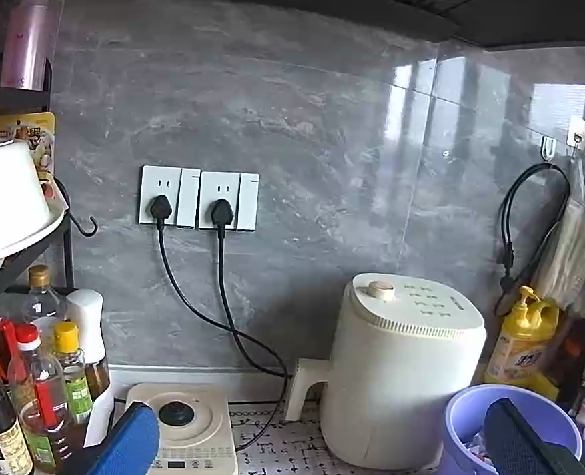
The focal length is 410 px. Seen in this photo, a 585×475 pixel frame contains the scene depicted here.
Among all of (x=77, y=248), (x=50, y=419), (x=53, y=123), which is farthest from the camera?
(x=77, y=248)

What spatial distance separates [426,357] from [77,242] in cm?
52.6

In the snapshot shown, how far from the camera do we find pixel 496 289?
30.36 inches

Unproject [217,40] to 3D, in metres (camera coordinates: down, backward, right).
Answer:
(-0.285, -0.537, -0.110)

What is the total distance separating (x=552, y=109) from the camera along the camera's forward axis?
679mm

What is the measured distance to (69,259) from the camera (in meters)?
0.551

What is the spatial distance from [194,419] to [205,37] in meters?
0.565

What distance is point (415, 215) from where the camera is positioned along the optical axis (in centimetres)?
68.4

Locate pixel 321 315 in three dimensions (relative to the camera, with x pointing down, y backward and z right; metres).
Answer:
(0.134, -0.696, 0.050)

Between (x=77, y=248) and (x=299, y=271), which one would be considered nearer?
(x=77, y=248)

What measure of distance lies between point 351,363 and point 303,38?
1.543 feet

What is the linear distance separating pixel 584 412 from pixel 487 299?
31.5 centimetres

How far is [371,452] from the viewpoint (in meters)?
0.523

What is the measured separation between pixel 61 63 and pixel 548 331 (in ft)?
3.341

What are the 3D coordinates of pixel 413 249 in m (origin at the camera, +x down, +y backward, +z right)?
(0.018, -0.701, 0.212)

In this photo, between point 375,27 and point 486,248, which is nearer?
point 375,27

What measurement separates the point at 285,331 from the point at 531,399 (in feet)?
1.361

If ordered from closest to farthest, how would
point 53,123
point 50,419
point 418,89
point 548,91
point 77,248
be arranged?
point 50,419
point 53,123
point 77,248
point 418,89
point 548,91

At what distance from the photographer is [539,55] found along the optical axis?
2.101 ft

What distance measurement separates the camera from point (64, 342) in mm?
482

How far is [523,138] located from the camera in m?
0.685

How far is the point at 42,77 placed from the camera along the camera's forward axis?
0.451m

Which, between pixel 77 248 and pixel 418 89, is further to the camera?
pixel 418 89
